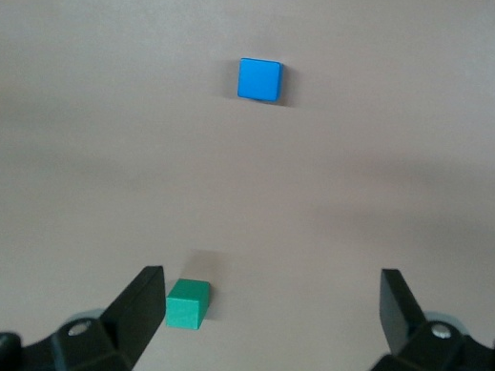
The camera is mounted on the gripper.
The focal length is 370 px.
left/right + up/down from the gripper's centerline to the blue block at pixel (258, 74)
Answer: 3.9 centimetres to the left, 11.0 centimetres up
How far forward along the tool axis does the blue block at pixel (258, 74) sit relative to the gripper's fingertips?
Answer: 31.3 centimetres
